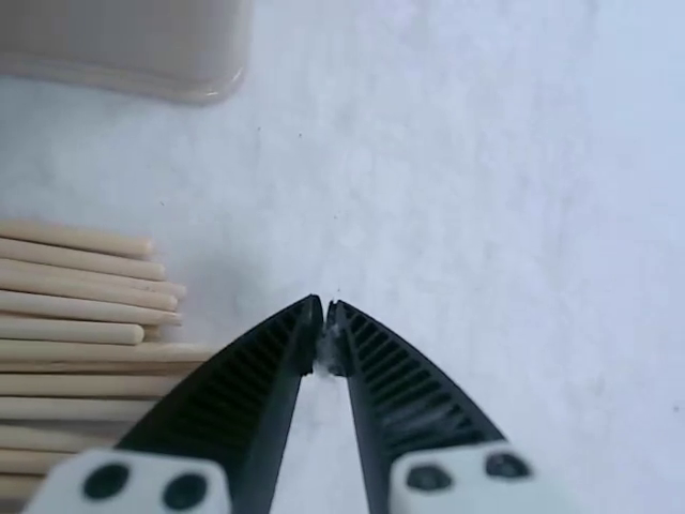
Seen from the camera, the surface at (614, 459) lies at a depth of 19.2 cm.
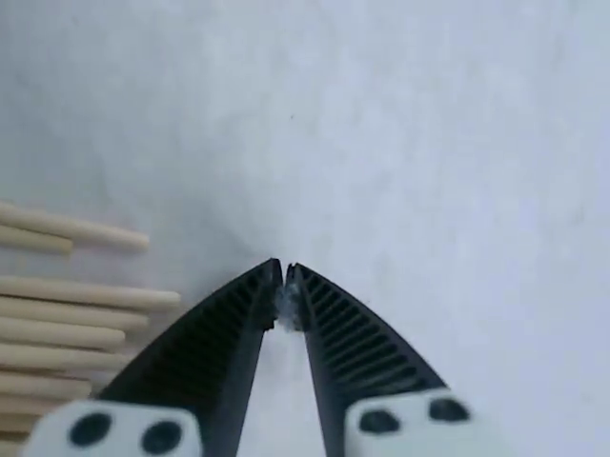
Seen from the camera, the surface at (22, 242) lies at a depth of 13.6 cm.
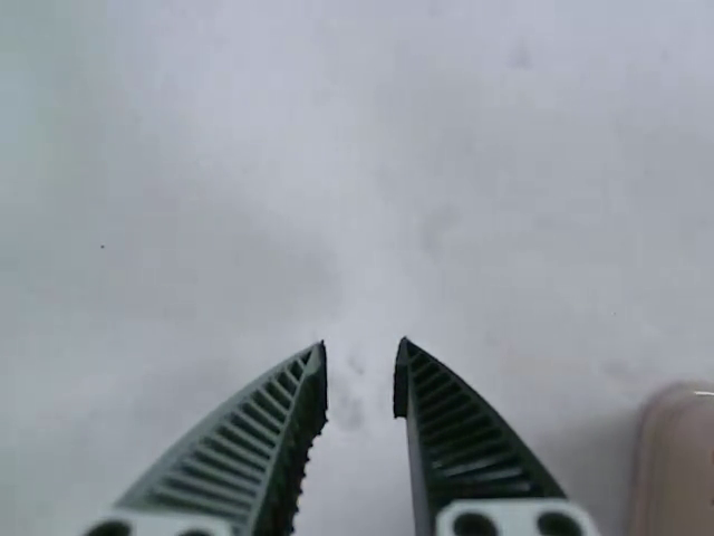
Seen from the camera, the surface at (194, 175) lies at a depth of 16.1 cm.
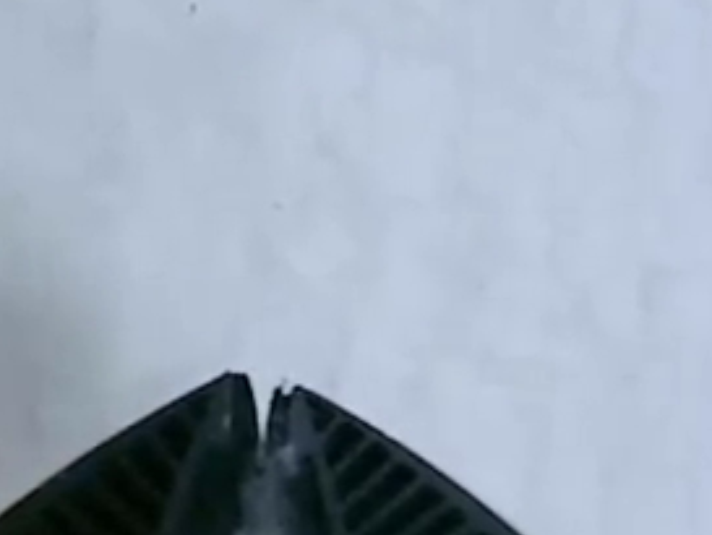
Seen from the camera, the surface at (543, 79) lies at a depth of 21.6 cm.
